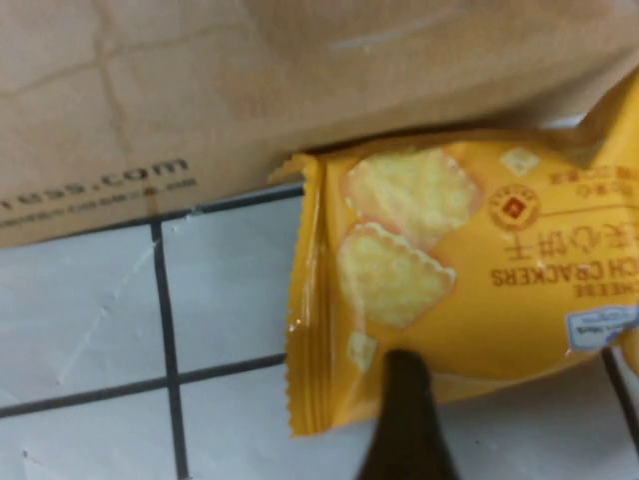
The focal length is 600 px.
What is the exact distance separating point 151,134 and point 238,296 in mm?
51

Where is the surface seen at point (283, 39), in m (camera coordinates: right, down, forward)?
(-0.005, -0.031, 0.091)

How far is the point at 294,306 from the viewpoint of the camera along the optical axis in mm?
123

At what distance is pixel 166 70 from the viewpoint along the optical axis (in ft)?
0.301

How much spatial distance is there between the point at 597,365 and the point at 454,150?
0.200ft

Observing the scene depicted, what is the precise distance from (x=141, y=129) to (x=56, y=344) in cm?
6.7

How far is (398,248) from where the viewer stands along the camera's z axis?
12.2 cm

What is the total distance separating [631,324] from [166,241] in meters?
0.107

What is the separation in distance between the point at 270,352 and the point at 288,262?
0.023 meters

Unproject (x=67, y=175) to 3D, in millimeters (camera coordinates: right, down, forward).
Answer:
(-49, -14, 121)

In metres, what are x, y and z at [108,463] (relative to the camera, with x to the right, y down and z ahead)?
(-0.047, 0.049, 0.138)

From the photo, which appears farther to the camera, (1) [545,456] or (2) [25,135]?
(1) [545,456]

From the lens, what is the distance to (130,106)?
0.100 meters

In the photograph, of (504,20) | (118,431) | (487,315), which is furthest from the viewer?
(118,431)

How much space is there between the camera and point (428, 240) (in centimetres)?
12.3

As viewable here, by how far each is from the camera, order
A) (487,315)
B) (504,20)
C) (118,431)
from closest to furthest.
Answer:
(504,20), (487,315), (118,431)

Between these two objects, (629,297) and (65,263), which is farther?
(65,263)

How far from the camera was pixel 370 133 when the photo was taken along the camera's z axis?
0.427ft

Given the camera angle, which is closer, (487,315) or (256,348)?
(487,315)

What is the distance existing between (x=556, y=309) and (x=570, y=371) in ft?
0.106

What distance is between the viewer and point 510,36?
0.102 m

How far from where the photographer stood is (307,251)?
125mm

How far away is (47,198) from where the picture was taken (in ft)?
0.426
